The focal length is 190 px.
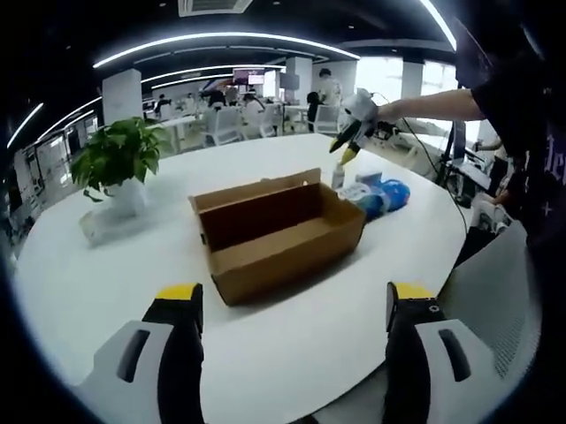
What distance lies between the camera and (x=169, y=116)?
12.798 ft

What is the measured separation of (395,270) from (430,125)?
4859 mm

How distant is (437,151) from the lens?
158.4 cm

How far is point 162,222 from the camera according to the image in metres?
0.431

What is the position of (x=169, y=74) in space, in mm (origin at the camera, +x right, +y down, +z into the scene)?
(-3902, -4210, 3938)

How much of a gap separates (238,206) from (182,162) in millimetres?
679

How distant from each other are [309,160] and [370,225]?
1.546 feet

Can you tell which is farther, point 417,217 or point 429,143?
point 429,143

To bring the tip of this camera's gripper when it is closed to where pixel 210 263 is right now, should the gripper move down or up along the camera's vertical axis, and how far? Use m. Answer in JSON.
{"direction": "down", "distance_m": 0.031}

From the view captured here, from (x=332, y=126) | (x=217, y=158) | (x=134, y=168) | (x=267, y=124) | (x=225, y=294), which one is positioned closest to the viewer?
(x=225, y=294)

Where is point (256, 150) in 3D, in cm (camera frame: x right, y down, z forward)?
(-18.1, -28.6, 93.3)

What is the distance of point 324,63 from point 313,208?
7.205 meters

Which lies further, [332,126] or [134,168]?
[332,126]

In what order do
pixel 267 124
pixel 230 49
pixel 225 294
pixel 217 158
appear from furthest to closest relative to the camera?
pixel 230 49, pixel 267 124, pixel 217 158, pixel 225 294

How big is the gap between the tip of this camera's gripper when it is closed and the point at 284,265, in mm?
158

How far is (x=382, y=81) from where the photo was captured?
4198 mm

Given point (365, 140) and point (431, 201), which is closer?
point (365, 140)

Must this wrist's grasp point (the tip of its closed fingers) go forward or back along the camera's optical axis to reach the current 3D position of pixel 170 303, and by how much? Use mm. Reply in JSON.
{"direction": "back", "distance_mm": 49}

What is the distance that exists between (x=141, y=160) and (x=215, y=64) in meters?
6.529

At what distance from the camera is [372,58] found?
405.1cm

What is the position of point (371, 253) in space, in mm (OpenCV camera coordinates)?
(175, 104, 370)

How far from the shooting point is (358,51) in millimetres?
4100

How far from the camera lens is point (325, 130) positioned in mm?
3099

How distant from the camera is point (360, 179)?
563mm

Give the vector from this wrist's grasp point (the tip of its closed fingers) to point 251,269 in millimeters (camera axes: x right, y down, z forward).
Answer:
(-52, 38, 120)

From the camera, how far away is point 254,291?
27.4cm

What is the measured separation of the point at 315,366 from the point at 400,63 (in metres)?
6.319
